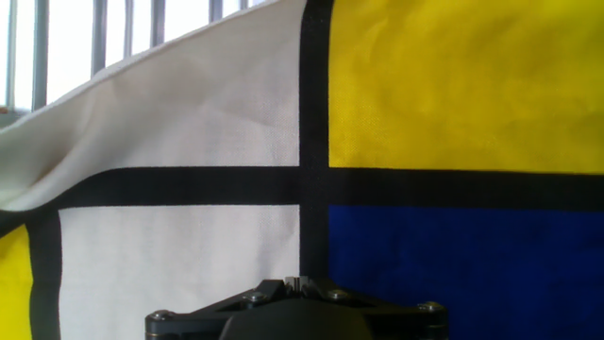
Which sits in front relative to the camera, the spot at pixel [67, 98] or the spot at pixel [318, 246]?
the spot at pixel [67, 98]
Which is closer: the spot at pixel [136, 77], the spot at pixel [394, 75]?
the spot at pixel [136, 77]
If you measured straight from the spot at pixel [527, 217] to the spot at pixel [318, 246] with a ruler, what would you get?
0.151 meters
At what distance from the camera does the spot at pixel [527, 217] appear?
0.307 meters
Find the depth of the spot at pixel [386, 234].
0.305 meters
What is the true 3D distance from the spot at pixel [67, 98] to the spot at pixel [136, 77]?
0.043 meters
